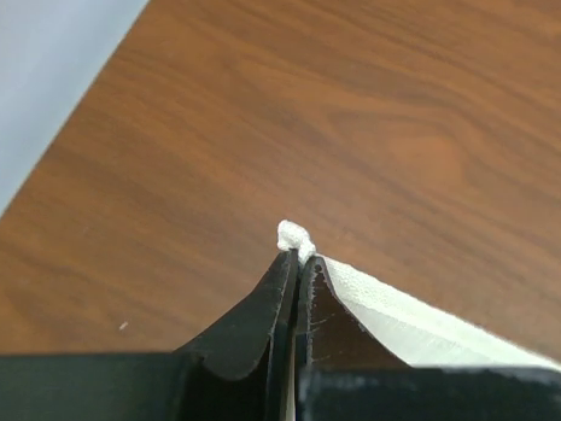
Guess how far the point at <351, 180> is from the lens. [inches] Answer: 9.9 inches
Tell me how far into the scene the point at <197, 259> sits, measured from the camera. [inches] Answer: 10.3 inches
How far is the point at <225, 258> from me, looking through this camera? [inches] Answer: 10.1 inches
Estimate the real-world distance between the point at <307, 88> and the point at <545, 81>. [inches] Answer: 5.2 inches
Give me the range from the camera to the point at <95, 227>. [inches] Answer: 10.9 inches
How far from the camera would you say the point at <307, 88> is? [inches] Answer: 10.5 inches
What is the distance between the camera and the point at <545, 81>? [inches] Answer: 9.4 inches
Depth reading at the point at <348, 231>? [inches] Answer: 9.7 inches
